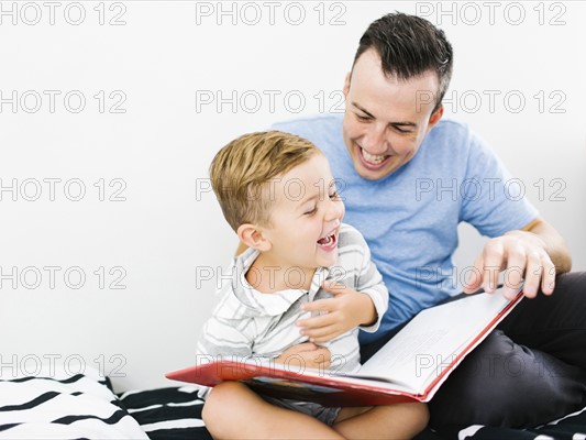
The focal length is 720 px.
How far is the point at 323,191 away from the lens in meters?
1.17

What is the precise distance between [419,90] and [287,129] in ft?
1.00

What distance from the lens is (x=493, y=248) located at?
1.21m

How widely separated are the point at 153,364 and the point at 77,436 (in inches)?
24.7

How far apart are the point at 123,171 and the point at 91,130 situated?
0.11 meters

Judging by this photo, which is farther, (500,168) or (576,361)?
(500,168)

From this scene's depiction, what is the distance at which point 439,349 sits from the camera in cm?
105

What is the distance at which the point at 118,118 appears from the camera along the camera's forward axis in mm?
1620

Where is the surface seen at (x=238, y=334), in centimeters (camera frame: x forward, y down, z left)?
(118, 19, 9)

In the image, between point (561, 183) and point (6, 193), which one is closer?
point (6, 193)

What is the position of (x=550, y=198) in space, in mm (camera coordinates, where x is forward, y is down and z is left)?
(1889, -56, -678)

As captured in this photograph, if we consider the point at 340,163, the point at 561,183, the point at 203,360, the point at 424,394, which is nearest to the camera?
the point at 424,394

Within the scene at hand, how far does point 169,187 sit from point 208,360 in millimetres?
624

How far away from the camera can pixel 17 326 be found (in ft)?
5.37

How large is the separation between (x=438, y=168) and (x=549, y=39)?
0.63 m

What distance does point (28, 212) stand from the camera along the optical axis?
63.5 inches

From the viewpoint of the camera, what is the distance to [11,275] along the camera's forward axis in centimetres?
162

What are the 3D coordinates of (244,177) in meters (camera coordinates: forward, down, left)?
(1.15, -0.07, 0.08)

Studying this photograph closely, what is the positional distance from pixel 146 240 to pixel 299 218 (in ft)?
1.99

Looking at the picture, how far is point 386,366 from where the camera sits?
1058 mm

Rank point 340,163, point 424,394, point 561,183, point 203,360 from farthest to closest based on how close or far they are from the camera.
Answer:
point 561,183, point 340,163, point 203,360, point 424,394

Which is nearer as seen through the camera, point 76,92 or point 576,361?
point 576,361

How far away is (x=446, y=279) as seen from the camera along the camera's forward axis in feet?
4.93
